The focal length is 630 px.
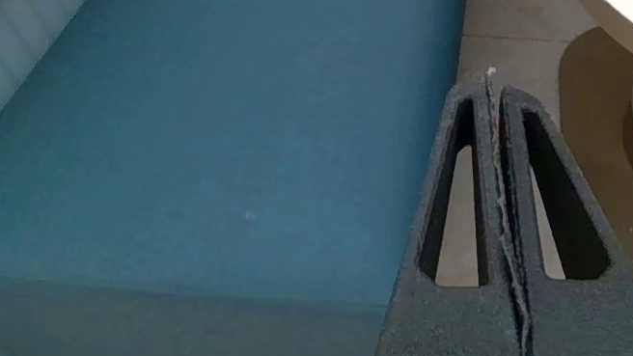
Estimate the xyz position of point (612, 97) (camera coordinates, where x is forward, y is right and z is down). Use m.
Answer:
(1.173, 0.595, -0.159)

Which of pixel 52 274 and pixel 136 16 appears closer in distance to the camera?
pixel 52 274

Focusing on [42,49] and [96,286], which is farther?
[42,49]

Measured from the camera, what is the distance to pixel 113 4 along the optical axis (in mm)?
835

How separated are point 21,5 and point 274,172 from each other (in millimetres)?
365

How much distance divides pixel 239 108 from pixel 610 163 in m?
0.74

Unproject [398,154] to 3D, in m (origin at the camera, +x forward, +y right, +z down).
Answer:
(0.626, 0.083, -0.023)

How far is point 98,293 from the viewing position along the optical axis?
598mm

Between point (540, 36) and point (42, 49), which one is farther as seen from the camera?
point (540, 36)

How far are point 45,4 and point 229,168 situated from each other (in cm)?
33.9

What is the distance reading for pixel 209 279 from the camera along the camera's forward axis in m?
0.57

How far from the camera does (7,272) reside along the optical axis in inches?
23.65

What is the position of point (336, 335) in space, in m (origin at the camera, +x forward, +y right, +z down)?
(0.600, 0.021, 0.146)

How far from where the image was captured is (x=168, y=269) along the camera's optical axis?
22.95 inches

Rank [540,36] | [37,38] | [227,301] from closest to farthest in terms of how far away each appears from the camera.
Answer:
[227,301], [37,38], [540,36]

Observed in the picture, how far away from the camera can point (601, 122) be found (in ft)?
3.75

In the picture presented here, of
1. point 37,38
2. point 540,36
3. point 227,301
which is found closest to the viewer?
point 227,301

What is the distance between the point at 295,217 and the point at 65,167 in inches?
9.60

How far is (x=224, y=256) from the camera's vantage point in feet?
1.92

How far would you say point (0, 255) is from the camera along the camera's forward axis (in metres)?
0.61

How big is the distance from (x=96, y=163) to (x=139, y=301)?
15.7 cm

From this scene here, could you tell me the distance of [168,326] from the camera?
647mm

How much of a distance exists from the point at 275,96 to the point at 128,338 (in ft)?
0.95
